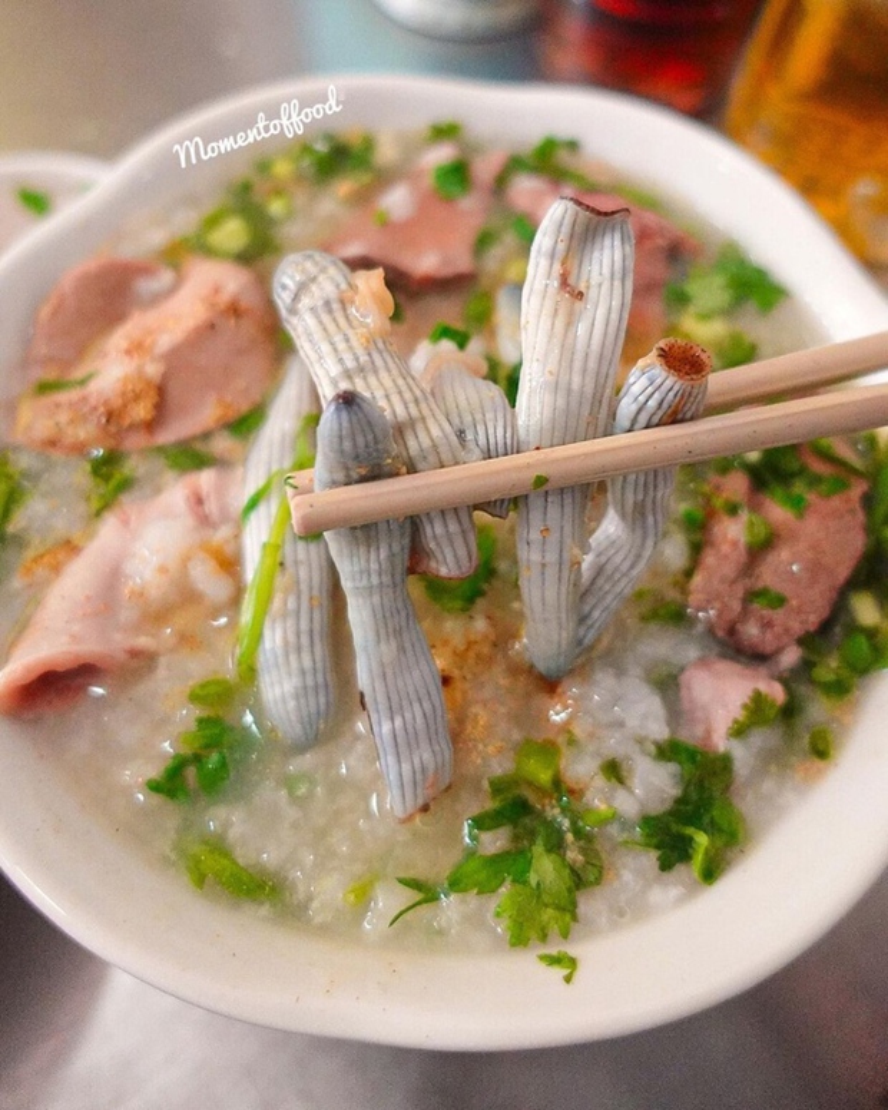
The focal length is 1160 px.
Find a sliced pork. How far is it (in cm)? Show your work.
Pixel: (151, 358)
Edge pixels: (19, 407), (274, 315)
Apparent size = sqrt((274 - 19)^2 + (407 - 315)^2) = 271 px
True size: about 5.8 cm
Depth = focal length * true size / apparent size = 1160 * 5.8 / 271 = 24.8 cm
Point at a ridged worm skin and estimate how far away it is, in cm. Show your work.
Pixel: (567, 404)
Edge pixels: (542, 671), (585, 206)
Apparent size = sqrt((585 - 542)^2 + (671 - 206)^2) = 467 px
True size: about 7.2 cm
Depth = focal length * true size / apparent size = 1160 * 7.2 / 467 = 17.9 cm
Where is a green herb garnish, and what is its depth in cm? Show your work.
Pixel: (527, 852)
Edge pixels: (509, 941), (559, 751)
Apparent size = sqrt((559 - 509)^2 + (941 - 751)^2) = 196 px
True size: about 3.5 cm
Depth = focal length * true size / apparent size = 1160 * 3.5 / 196 = 20.7 cm
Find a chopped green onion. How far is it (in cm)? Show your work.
Pixel: (227, 872)
Edge pixels: (185, 851), (277, 898)
Apparent size = sqrt((277 - 185)^2 + (898 - 851)^2) = 103 px
True size: about 1.8 cm
Depth = focal length * true size / apparent size = 1160 * 1.8 / 103 = 20.3 cm
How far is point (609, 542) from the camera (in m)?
0.199
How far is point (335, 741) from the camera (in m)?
0.220
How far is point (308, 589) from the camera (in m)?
0.215
